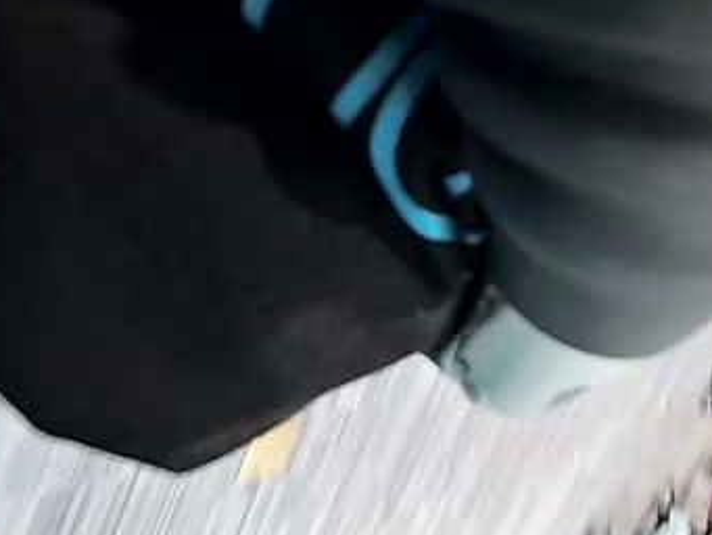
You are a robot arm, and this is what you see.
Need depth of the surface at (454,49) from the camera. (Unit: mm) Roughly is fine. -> 67
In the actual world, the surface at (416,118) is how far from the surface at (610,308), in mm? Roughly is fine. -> 33
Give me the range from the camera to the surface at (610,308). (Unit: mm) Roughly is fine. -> 79
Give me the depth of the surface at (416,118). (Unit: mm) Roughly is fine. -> 75
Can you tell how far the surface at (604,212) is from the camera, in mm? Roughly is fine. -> 67
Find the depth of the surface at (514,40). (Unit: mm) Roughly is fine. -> 61
